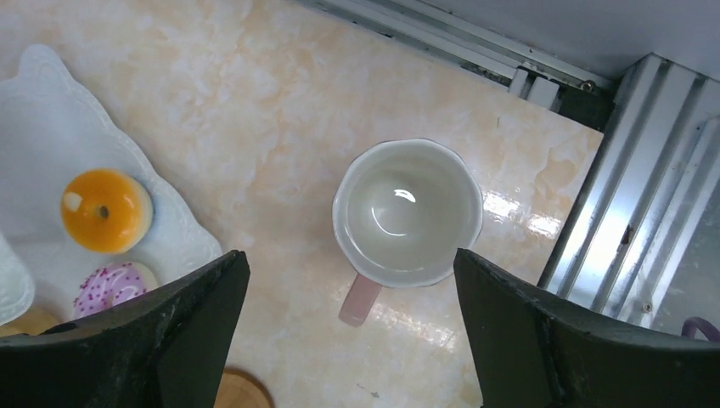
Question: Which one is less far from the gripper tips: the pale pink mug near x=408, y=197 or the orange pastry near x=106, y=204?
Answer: the pale pink mug

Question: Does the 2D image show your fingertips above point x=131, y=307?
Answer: yes

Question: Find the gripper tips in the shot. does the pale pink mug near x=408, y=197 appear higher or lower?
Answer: higher

